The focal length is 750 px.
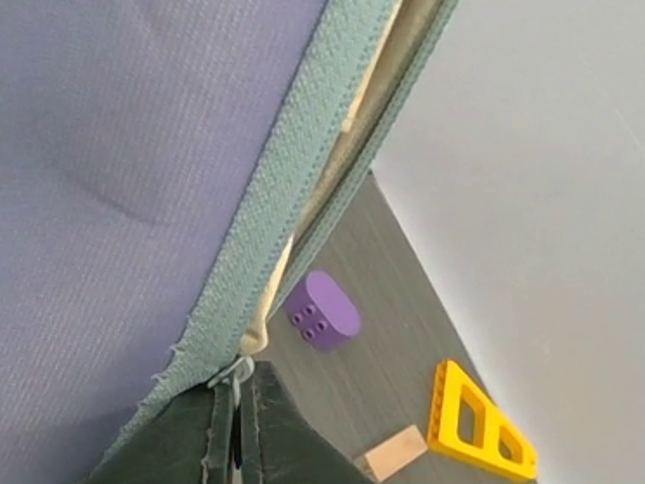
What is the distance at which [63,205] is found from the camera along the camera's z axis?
0.341 ft

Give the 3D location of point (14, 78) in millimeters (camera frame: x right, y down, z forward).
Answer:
(-41, -22, 98)

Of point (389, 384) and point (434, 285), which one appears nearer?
point (389, 384)

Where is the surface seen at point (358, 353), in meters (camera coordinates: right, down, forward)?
(0.030, 0.099, 0.664)

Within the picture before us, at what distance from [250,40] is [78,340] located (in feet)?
0.16

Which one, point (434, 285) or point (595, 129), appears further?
point (434, 285)

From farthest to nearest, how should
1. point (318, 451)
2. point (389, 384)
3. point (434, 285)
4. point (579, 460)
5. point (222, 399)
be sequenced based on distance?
point (434, 285) > point (579, 460) > point (389, 384) > point (222, 399) > point (318, 451)

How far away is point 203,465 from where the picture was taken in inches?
3.43

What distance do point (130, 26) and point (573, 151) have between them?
67.2 centimetres

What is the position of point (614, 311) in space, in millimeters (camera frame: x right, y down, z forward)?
(263, 64, 704)

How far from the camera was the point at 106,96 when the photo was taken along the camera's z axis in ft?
0.32

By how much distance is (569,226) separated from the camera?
723 mm

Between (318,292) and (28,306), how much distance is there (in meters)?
0.52

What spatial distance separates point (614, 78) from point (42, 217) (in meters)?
0.67

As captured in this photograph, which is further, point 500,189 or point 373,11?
point 500,189

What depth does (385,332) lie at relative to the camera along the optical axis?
2.319 ft

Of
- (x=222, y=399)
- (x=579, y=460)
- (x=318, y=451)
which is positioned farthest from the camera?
(x=579, y=460)

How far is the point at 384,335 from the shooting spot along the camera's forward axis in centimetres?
70.2

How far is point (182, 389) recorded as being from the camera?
11.6cm

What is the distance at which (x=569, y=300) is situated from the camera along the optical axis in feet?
2.39

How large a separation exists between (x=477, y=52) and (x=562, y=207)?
17.4 cm

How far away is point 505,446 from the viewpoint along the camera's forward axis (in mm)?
718
